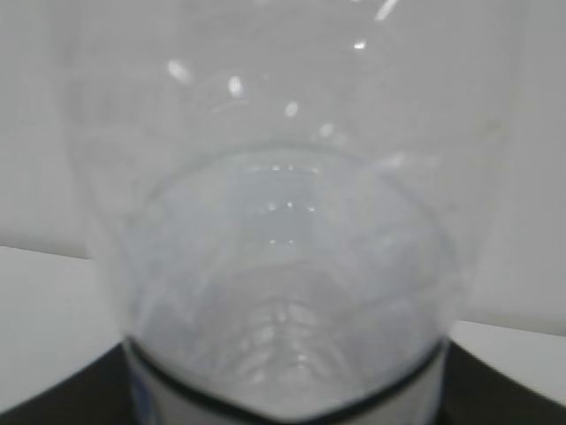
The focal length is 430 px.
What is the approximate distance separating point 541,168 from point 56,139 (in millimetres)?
367

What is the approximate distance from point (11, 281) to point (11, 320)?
53mm

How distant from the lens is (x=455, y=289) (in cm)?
33.4

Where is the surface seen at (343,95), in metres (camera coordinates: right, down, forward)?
(0.040, -0.069, 0.295)

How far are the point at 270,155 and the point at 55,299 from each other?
0.23m

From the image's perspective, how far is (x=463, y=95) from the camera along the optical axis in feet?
0.89

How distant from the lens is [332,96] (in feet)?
0.98

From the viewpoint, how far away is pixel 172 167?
33.2cm

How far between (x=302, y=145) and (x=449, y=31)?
0.396 ft

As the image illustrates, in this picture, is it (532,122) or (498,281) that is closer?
(532,122)

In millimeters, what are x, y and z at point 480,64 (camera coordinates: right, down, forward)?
(116, -78, 260)

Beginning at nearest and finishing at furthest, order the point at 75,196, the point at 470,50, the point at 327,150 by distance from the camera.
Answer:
1. the point at 470,50
2. the point at 327,150
3. the point at 75,196

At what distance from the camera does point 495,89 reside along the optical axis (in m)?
0.27

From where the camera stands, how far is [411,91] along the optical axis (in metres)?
0.28

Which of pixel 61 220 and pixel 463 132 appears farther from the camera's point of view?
pixel 61 220

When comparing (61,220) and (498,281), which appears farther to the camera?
(61,220)

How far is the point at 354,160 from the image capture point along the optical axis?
316 mm

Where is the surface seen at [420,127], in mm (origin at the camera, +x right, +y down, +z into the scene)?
(91, -46, 291)

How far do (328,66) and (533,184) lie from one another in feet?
0.51

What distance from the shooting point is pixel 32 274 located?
0.40m

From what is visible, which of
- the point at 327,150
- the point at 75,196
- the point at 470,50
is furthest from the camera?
the point at 75,196

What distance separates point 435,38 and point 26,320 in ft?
1.21

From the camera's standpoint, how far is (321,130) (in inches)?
12.27
